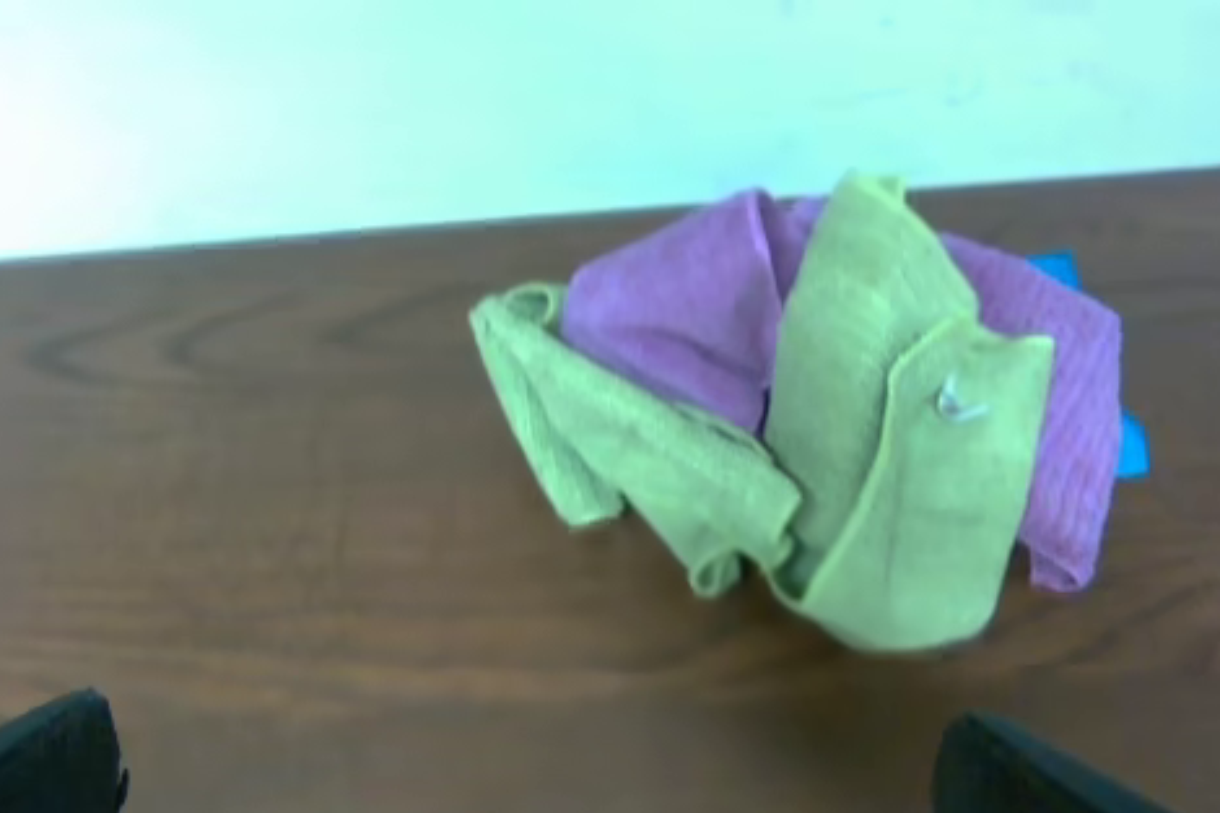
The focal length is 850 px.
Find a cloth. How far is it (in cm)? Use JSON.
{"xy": [909, 390], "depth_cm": 35.3}
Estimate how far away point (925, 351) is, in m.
0.353
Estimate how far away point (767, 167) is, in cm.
57.2
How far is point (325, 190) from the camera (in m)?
0.588
